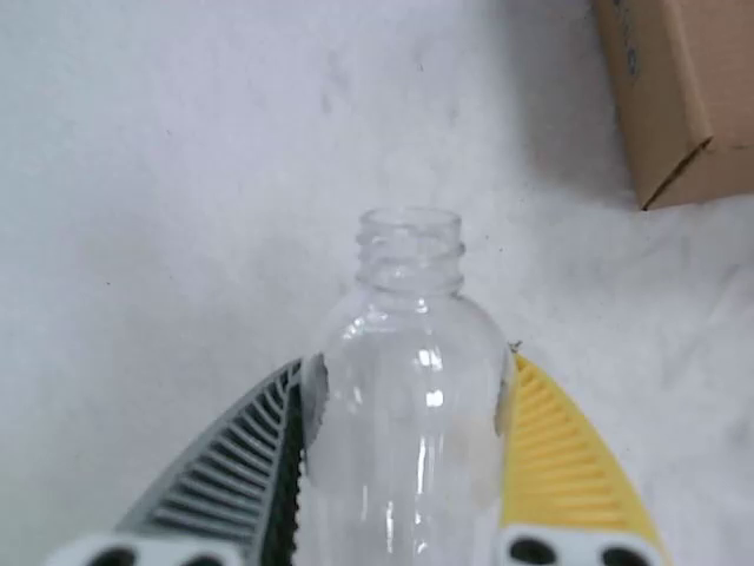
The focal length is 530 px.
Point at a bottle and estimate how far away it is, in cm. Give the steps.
Location: (407, 370)
Edges: (301, 385), (503, 390)
Apparent size = sqrt((503 - 301)^2 + (390 - 385)^2) = 202 px
Physical size ≈ 4.3 cm
Depth = focal length * physical size / apparent size = 530 * 4.3 / 202 = 11.3 cm
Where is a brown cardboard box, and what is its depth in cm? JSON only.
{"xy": [679, 53], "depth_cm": 12.3}
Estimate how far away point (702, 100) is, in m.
0.120
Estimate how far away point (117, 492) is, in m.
0.201
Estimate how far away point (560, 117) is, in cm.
18.3
